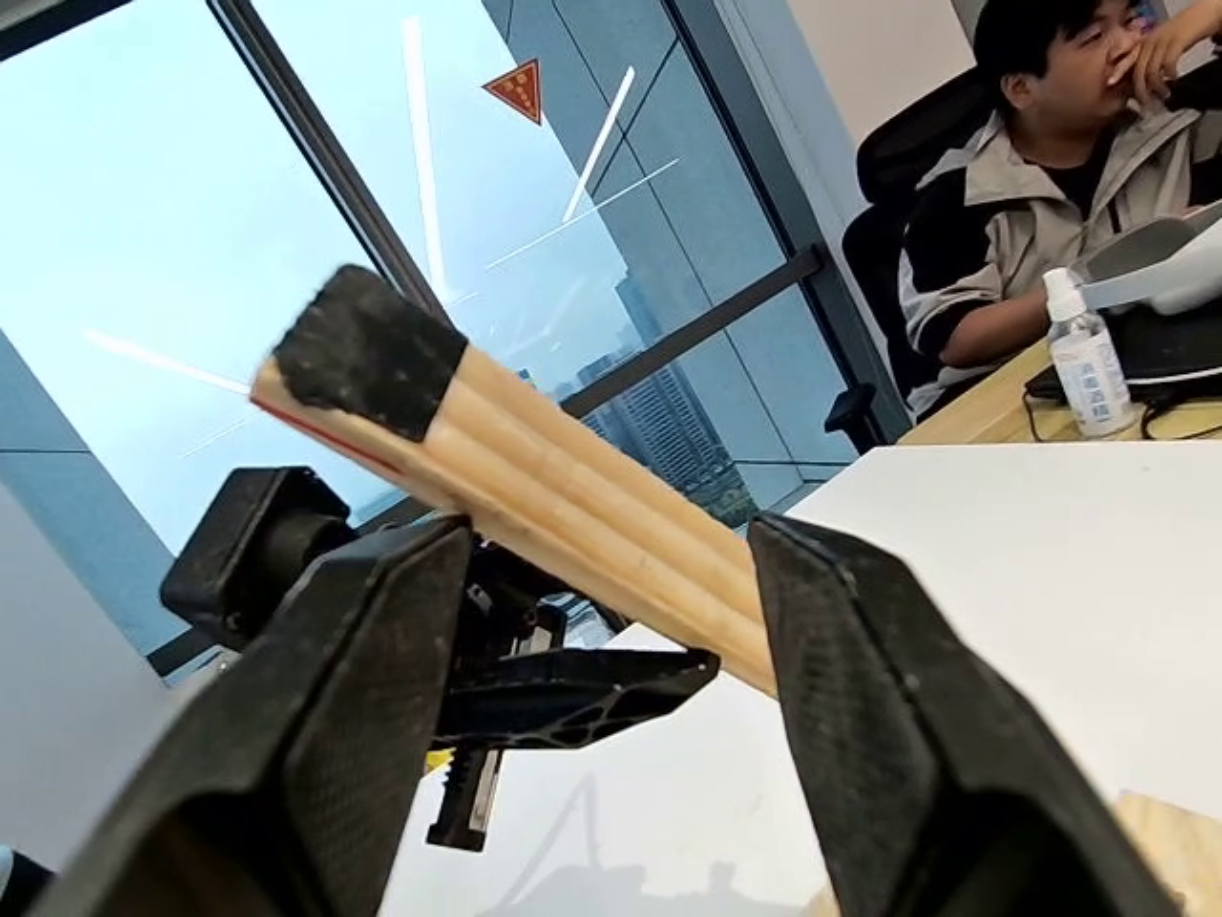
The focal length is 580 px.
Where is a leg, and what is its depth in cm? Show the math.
Position in the image: (499, 459)
Endpoints: (508, 547), (579, 425)
Apparent size = √((579 − 508)² + (547 − 425)²) = 141 px
Actual size ≈ 2.9 cm
Distance from the camera = focal length × actual size ÷ apparent size = 580 × 2.9 ÷ 141 = 11.9 cm
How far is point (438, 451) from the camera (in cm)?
10.2
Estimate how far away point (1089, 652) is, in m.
0.31
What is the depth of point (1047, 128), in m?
0.92
